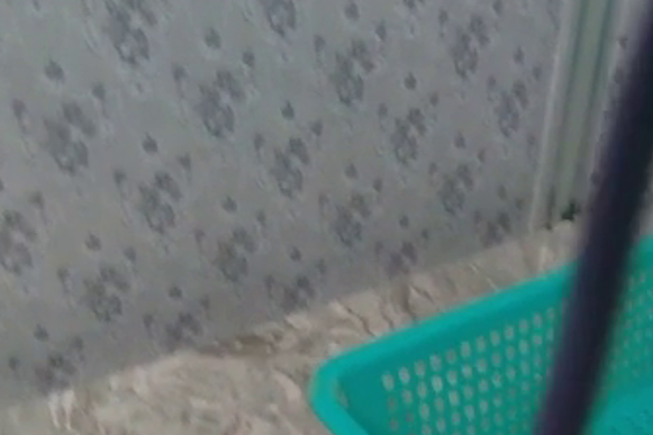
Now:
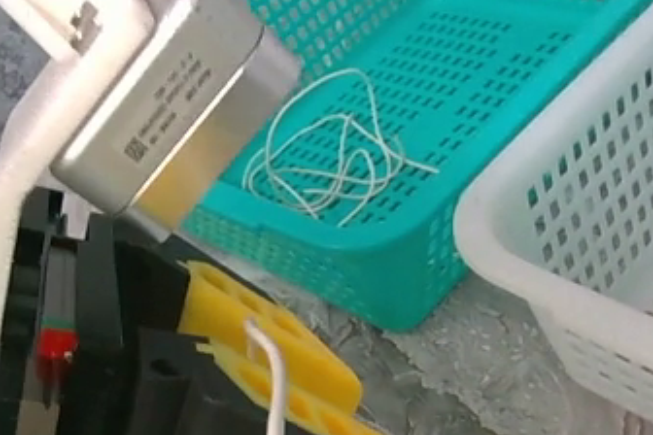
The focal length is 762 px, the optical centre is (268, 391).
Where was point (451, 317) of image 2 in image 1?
out of view
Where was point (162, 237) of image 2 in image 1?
moved
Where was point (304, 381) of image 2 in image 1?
out of view
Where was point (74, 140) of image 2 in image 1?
moved
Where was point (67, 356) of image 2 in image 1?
out of view
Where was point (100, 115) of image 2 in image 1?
out of view
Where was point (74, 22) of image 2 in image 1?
moved
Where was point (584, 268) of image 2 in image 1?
out of view
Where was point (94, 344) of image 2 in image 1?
moved
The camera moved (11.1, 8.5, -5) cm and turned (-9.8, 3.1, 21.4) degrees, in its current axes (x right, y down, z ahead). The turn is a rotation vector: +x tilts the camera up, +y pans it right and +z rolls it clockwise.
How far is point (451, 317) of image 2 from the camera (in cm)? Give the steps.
In image 1: out of view, so can't triangulate
Depth by eye: about 39.3 cm
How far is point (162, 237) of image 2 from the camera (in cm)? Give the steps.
In image 1: it moved, so can't triangulate
Depth by eye: about 14.3 cm
